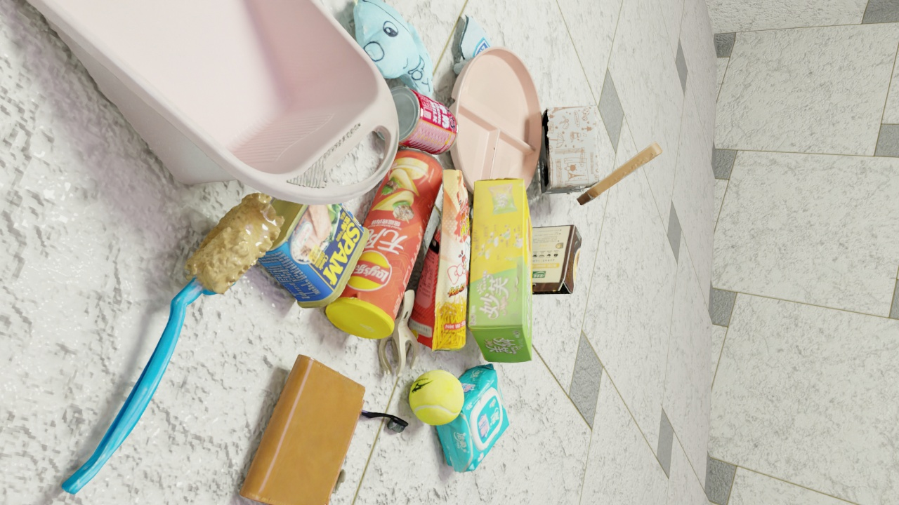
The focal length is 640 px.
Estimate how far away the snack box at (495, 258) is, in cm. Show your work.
Edges: (500, 179), (499, 362)
True size ≈ 24.7 cm
Size in the image = √((500 − 499)² + (362 − 179)²) = 183 px
Distance from the camera = focal length × true size ÷ size in the image = 640 × 24.7 ÷ 183 = 86.4 cm
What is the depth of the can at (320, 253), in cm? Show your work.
Edges: (260, 257), (359, 257)
True size ≈ 9.4 cm
Size in the image = 359 − 260 = 99 px
Distance from the camera = focal length × true size ÷ size in the image = 640 × 9.4 ÷ 99 = 60.8 cm
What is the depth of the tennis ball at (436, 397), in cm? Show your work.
Edges: (408, 397), (464, 397)
True size ≈ 6.8 cm
Size in the image = 464 − 408 = 56 px
Distance from the camera = focal length × true size ÷ size in the image = 640 × 6.8 ÷ 56 = 77.7 cm
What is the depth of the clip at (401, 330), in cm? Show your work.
Edges: (414, 292), (379, 362)
True size ≈ 9.0 cm
Size in the image = √((414 − 379)² + (362 − 292)²) = 78 px
Distance from the camera = focal length × true size ÷ size in the image = 640 × 9.0 ÷ 78 = 73.8 cm
